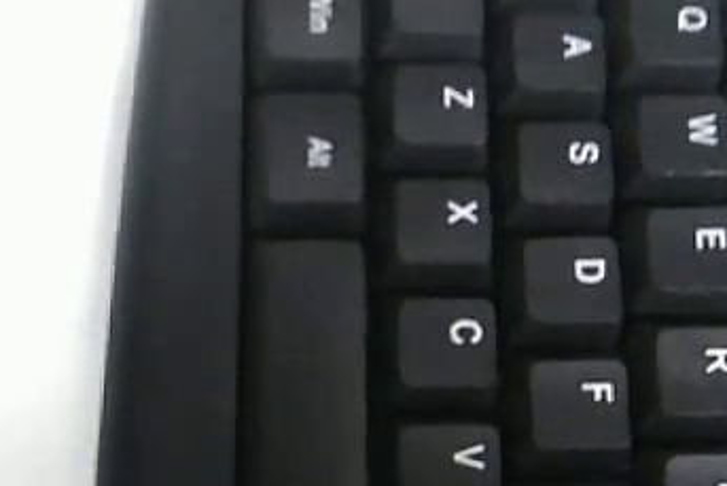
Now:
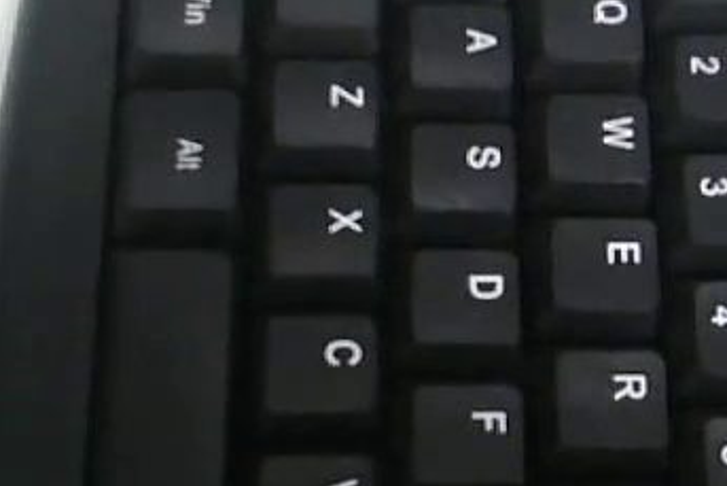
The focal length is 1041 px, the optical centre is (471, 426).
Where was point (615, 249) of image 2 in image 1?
[703, 235]
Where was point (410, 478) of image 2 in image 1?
[530, 444]
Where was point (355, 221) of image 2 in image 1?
[470, 213]
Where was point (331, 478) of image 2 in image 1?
[461, 444]
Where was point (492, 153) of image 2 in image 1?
[591, 149]
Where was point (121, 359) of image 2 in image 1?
[267, 340]
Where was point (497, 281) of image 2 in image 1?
[599, 265]
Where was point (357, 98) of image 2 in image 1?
[467, 100]
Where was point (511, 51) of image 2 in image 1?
[604, 56]
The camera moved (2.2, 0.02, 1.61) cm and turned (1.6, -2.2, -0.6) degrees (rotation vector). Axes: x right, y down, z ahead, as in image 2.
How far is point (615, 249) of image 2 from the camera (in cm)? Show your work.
Same point in image 1: (703, 235)
Lens distortion: small
Without the rotation = (703, 235) rotated by (-1.6, 2.2, 0.6) degrees = (746, 266)
Disparity in x = 746 − 615 = 131 px
Pixels from centre = 746 − 471 = 275 px
Depth = (focal length × move right − pixels from centre × move ahead) ÷ disparity = (1041 × 2.2 − 275 × 1.61) ÷ 131 = (2290.2 − 442.75) ÷ 131 = 1847.45 ÷ 131 = 14.1 cm
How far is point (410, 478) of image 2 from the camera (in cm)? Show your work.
Same point in image 1: (530, 444)
Lens distortion: small
Without the rotation = (530, 444) rotated by (-1.6, 2.2, 0.6) degrees = (570, 474)
Disparity in x = 570 − 410 = 160 px
Pixels from centre = 570 − 471 = 99 px
Depth = (focal length × move right − pixels from centre × move ahead) ÷ disparity = (1041 × 2.2 − 99 × 1.61) ÷ 160 = (2290.2 − 159.39) ÷ 160 = 2130.81 ÷ 160 = 13.3 cm
